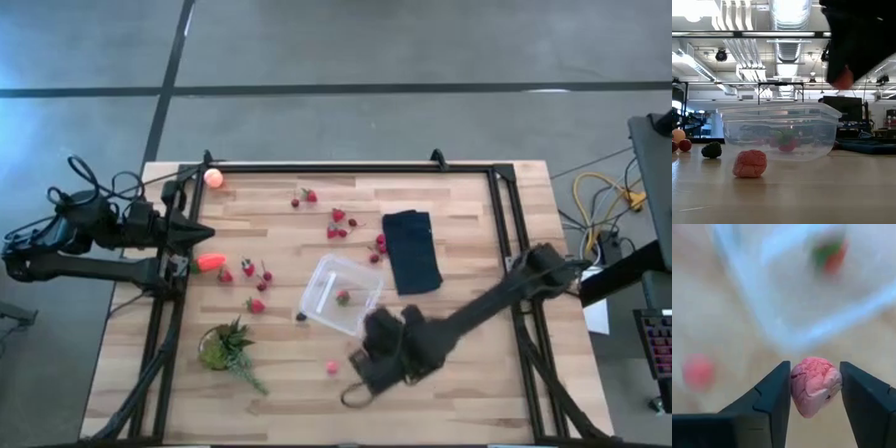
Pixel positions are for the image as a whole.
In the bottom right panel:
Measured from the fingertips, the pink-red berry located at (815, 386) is 0.02 meters away.
